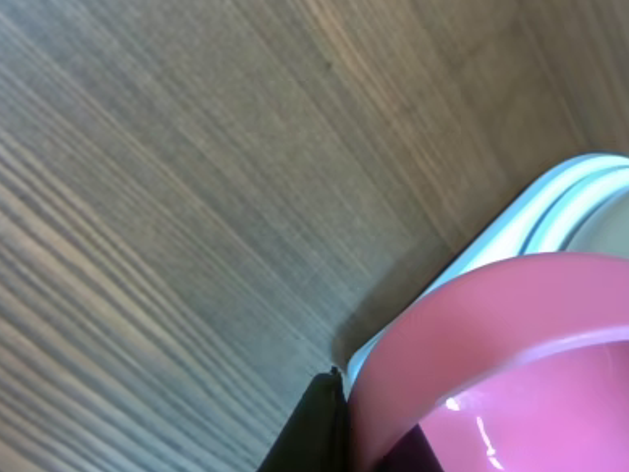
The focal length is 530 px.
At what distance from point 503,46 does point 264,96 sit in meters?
0.13

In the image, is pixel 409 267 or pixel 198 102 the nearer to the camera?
pixel 198 102

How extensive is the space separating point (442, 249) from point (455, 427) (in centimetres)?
19.2

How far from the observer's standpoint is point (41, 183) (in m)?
0.21

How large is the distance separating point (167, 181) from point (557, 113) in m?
0.22

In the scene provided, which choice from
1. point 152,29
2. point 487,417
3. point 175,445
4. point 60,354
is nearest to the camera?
point 487,417

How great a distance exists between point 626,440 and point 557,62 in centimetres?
24.1

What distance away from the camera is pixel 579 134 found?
30.3 cm

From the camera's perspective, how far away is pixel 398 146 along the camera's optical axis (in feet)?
0.85

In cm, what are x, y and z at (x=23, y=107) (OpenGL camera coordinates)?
(-10.7, 4.8, -20.0)

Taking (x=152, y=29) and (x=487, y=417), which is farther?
(x=152, y=29)

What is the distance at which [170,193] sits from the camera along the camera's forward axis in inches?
8.98

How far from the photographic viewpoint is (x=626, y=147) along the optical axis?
321 mm

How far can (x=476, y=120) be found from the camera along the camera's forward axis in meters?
0.27

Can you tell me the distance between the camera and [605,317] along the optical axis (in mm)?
67

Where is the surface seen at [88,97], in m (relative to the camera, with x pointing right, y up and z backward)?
(-0.086, 0.053, -0.206)

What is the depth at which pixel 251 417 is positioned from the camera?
276 mm

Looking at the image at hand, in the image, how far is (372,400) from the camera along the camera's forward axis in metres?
0.08

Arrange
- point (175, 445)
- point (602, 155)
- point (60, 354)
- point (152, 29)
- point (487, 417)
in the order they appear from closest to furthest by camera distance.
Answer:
point (487, 417), point (152, 29), point (60, 354), point (175, 445), point (602, 155)

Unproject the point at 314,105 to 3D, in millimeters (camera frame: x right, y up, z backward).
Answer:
(0, 60, -239)

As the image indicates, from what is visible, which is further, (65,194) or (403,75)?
(403,75)

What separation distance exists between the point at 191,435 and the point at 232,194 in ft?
0.40
